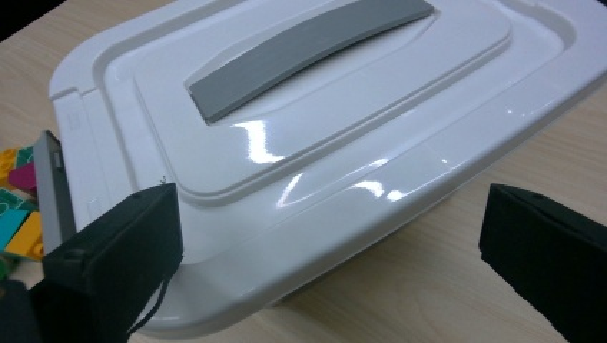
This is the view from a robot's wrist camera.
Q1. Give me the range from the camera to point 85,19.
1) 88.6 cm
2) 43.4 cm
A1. 2

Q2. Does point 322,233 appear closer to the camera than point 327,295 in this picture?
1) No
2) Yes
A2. 2

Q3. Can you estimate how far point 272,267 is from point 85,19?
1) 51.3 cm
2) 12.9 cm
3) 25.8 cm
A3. 1

